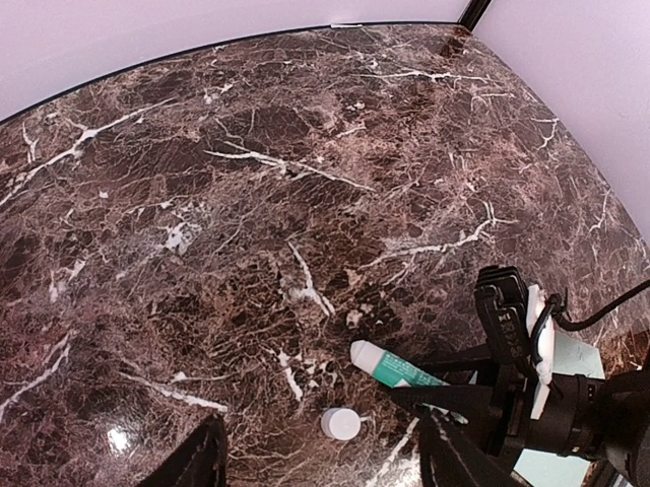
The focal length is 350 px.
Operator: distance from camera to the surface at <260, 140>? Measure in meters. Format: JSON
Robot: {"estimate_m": 0.337}
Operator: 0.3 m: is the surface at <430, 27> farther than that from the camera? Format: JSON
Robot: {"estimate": true}
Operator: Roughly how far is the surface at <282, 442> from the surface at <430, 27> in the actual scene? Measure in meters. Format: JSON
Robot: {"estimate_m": 0.706}
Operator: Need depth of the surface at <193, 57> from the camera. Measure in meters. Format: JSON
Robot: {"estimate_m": 0.375}
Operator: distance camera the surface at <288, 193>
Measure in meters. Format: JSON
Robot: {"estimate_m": 0.317}
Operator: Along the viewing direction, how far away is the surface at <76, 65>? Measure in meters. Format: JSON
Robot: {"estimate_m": 0.313}
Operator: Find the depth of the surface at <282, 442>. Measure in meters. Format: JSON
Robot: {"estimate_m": 0.225}
